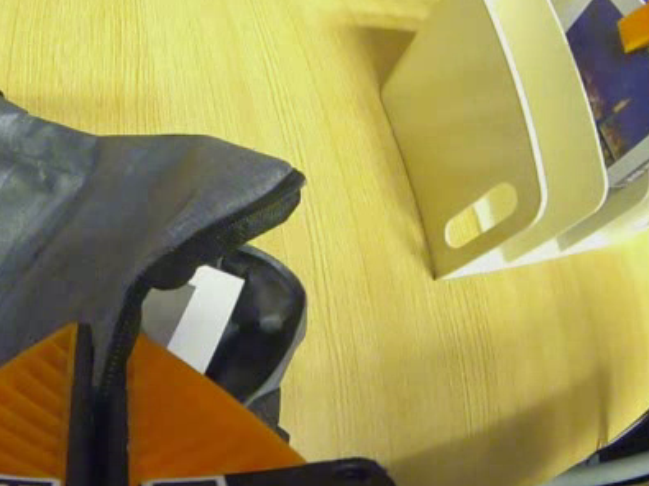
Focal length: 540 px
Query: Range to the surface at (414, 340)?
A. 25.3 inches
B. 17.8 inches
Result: B. 17.8 inches
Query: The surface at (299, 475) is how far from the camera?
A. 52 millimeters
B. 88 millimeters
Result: B. 88 millimeters
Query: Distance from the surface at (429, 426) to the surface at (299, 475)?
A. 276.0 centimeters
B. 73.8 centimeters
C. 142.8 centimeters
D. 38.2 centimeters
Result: D. 38.2 centimeters
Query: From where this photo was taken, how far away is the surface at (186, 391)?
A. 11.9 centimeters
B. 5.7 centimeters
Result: A. 11.9 centimeters
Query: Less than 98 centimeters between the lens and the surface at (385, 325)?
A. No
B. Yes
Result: B. Yes
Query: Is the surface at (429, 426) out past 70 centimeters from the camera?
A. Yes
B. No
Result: B. No
